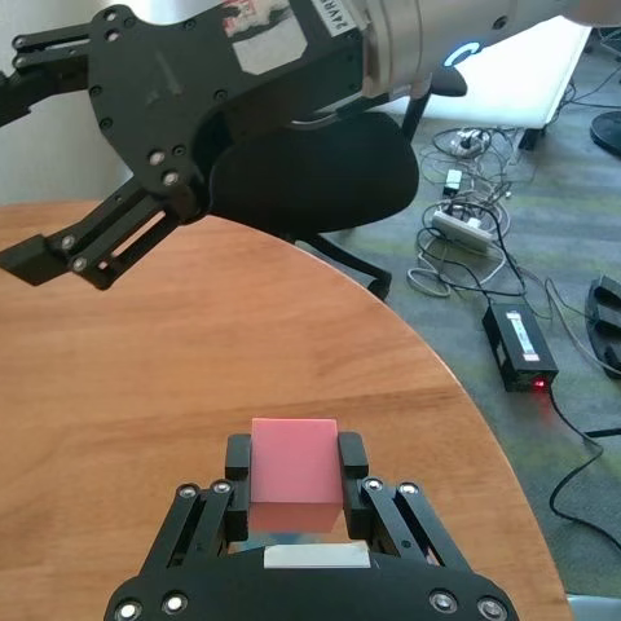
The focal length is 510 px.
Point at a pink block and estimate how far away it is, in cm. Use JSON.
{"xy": [296, 471], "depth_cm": 16.7}
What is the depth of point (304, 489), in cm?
16.3
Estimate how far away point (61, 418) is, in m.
0.293
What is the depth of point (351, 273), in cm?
148.2
